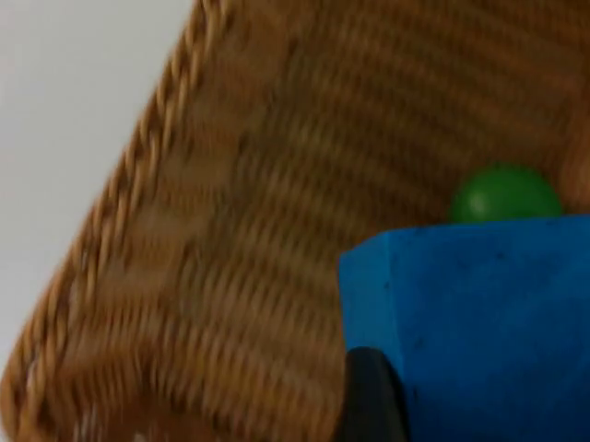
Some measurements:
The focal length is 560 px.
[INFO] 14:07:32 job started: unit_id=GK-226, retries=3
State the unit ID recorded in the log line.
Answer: GK-226
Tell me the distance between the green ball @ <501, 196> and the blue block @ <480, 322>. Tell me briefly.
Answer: roughly 12.4 centimeters
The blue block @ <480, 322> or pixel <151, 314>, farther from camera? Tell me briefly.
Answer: Pixel <151, 314>.
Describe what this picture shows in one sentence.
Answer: A blurry close-up looks into a brown woven basket holding a green rounded object, with a blue block-like object in front and a dark gripper part at the bottom edge.
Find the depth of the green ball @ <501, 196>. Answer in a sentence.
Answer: It's 22.1 centimeters away.
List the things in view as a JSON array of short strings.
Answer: ["brown woven basket", "blue block-like object", "green rounded object", "dark gripper part", "pale grey surface"]
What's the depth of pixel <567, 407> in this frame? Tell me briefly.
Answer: About 10.8 centimeters from the camera.
